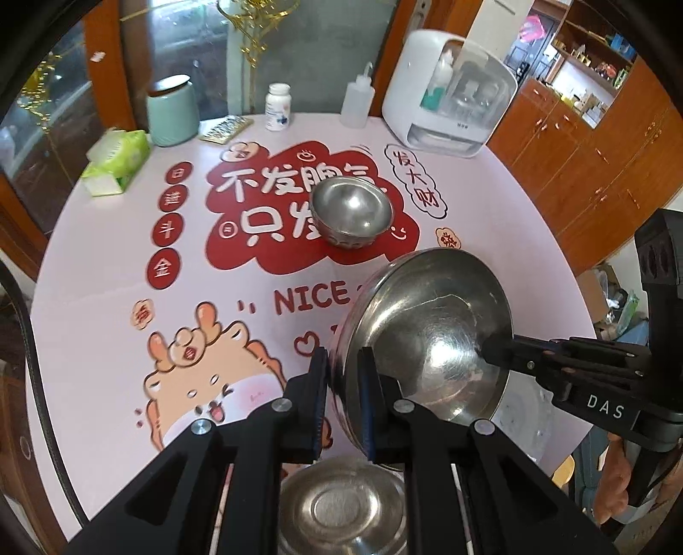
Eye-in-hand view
Q1. depth of the surface at (346, 404)
A1. 11 cm.

Q2. In this photo, does the surface at (240, 380) lie less than 60 cm from the point the shot was taken from? Return a boolean.
A2. True

Q3. Guess how far the surface at (328, 342) is from the lens.
A3. 30 cm.

Q4. What's the z-distance of the surface at (525, 448) from the camera?
A4. 26 cm.

